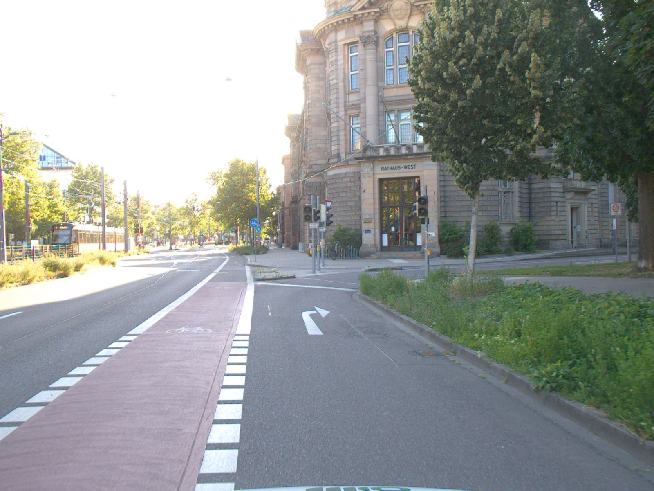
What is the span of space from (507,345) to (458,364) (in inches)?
29.6

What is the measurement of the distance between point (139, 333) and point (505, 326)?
613cm

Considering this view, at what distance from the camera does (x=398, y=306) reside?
1422 centimetres

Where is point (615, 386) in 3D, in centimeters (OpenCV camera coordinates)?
(253, 117, 580)

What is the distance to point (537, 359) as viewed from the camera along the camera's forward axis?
24.8 ft

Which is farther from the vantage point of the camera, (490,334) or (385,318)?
(385,318)

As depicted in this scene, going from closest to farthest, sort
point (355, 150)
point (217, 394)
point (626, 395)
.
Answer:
point (626, 395), point (217, 394), point (355, 150)

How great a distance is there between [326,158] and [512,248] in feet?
61.1

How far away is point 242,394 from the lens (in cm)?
691

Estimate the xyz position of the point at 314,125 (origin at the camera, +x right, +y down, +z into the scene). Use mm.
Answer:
(-1085, -9891, 57202)

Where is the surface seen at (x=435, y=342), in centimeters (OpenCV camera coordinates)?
(175, 149, 1064)

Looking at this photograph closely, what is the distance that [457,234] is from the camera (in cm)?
4529

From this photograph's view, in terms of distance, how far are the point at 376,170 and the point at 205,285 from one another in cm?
2566

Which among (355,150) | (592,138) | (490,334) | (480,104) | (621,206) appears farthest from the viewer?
(355,150)

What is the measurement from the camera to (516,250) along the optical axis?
158 ft

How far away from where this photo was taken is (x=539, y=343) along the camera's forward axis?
7728mm

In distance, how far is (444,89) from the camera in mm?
15805

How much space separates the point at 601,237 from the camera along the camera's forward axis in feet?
190

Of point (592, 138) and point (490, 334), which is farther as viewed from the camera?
point (592, 138)

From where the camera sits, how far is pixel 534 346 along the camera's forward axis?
781 cm

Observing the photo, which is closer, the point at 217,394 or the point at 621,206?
the point at 217,394

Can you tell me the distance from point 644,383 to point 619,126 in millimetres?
19333

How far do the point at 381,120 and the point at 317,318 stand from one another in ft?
120
